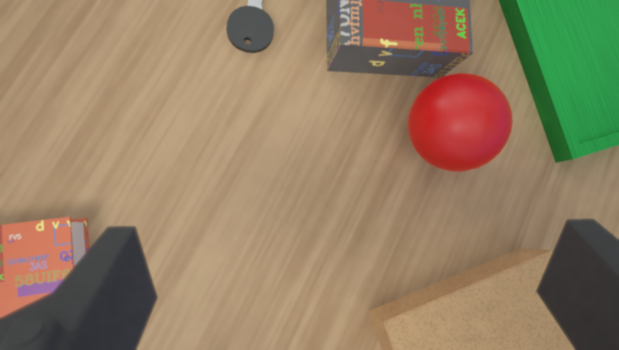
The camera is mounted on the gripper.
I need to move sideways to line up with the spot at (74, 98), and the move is 4.7 inches left.
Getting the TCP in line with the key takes 1.5 inches left and 1.0 inches up.
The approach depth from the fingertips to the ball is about 3.3 inches.
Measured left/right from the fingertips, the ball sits 2.2 inches right.
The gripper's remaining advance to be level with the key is 5.6 inches.
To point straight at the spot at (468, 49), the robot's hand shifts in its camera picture up.
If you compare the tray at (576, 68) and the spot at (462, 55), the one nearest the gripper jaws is the spot at (462, 55).
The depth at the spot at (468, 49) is 7.2 inches.
